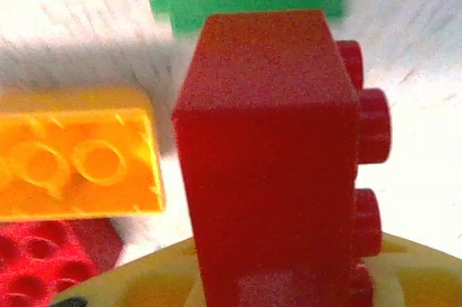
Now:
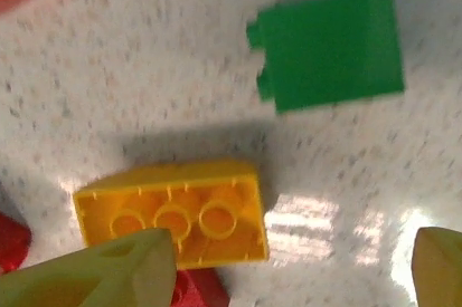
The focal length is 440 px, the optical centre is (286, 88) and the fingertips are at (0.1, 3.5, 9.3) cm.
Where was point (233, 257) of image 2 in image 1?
[120, 207]
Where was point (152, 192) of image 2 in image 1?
[14, 127]
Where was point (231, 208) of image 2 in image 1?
[117, 149]
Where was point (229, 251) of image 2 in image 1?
[117, 200]
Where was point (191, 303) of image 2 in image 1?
[69, 255]
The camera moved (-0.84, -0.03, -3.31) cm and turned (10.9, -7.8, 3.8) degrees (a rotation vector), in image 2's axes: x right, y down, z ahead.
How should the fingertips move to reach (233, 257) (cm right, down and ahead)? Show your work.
In image 1: (120, 207)
Lens distortion: small
With the camera's turn undone = (120, 207) rotated by (-10.9, 7.8, -3.8) degrees = (187, 305)
Parallax in y = 305 - 257 = 48 px
Pixels from centre = 305 - 88 = 217 px
Depth = (focal length * move down - pixels from centre * move ahead) / parallax = (440 * (-0.03) - 217 * (-3.31)) / 48 = (-13.2 - (-718.27)) / 48 = 705.07 / 48 = 14.7 cm
Right of the camera = (x - centre x) * depth / focal length = (233 - 286) * 14.7 / 440 = -1.8 cm
Down from the camera = (y - centre y) * depth / focal length = (257 - 88) * 14.7 / 440 = 5.6 cm
From the fingertips = (right, down, depth) - fingertips = (-1.8, 5.6, 14.7) - (0.1, 3.5, 9.3) = (-1.9, 2.1, 5.4) cm
Between the fingers? no
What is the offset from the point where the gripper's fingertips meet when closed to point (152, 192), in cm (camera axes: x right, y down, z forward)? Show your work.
In image 1: (14, 127)
Lens distortion: small
With the camera's turn undone = (14, 127) rotated by (-10.9, 7.8, -3.8) degrees = (88, 224)
Parallax in x = 88 - 152 = -64 px
Pixels from centre = 88 - 286 = -198 px
Depth = (focal length * move right - pixels from centre * move ahead) / parallax = (440 * (-0.84) - (-198) * (-3.31)) / (-64) = (-369.6 - 655.38) / (-64) = -1024.98 / (-64) = 16.0 cm
Right of the camera = (x - centre x) * depth / focal length = (152 - 286) * 16.0 / 440 = -4.9 cm
Down from the camera = (y - centre y) * depth / focal length = (192 - 88) * 16.0 / 440 = 3.8 cm
From the fingertips = (right, down, depth) - fingertips = (-4.9, 3.8, 16.0) - (0.1, 3.5, 9.3) = (-5.0, 0.3, 6.7) cm
Between the fingers? no
